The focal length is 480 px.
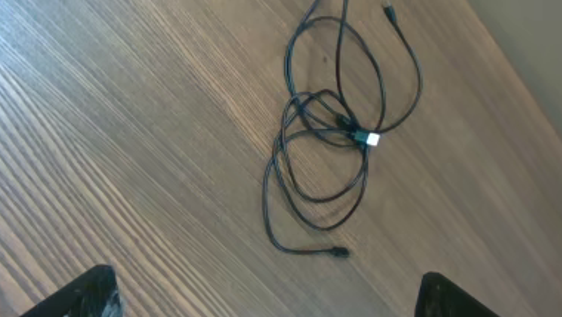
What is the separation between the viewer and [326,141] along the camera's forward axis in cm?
50.3

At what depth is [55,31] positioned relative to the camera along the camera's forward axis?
1.272 ft

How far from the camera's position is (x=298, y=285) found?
1.560 ft

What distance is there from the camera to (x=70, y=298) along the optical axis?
7.7 cm

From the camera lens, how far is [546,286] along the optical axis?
0.655m

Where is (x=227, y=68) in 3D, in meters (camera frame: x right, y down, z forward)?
(-0.052, -0.087, 0.460)

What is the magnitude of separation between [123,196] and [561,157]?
618mm

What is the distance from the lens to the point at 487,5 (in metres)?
0.640

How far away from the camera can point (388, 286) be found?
52.8cm

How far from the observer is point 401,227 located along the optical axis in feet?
1.788

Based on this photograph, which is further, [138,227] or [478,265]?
[478,265]

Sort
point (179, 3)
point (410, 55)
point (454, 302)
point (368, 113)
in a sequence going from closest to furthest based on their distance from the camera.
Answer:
point (454, 302) < point (179, 3) < point (368, 113) < point (410, 55)

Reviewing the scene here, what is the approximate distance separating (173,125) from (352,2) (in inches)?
10.24

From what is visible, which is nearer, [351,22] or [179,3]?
[179,3]

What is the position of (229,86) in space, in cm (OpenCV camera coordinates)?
(-4.9, -7.0, 45.9)

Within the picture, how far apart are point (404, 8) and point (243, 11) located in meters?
0.222

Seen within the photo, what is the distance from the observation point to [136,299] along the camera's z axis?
403 mm

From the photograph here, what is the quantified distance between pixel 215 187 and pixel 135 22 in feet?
0.541

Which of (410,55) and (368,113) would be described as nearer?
(368,113)

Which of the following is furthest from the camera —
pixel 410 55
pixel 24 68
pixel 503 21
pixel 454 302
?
pixel 503 21

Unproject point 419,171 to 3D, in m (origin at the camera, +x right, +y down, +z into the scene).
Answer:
(0.162, 0.014, 0.566)

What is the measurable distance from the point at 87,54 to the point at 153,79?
0.191 ft

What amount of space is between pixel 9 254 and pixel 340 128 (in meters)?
0.327
